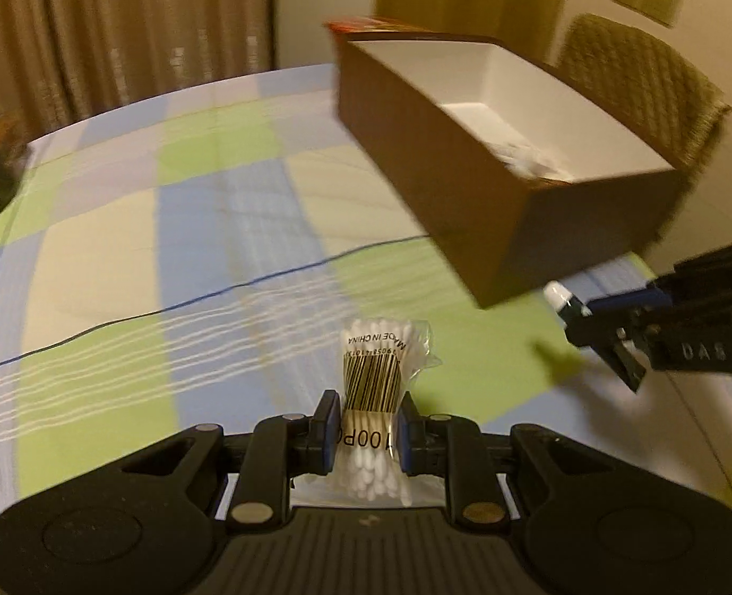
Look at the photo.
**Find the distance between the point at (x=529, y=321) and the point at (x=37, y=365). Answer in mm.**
about 394 mm

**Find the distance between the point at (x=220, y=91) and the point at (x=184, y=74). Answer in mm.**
about 940 mm

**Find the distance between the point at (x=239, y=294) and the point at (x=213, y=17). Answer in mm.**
about 1300 mm

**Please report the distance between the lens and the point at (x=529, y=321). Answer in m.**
about 0.290 m

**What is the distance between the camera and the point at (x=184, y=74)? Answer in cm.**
about 117.4 cm

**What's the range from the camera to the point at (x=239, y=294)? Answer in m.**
about 0.289 m

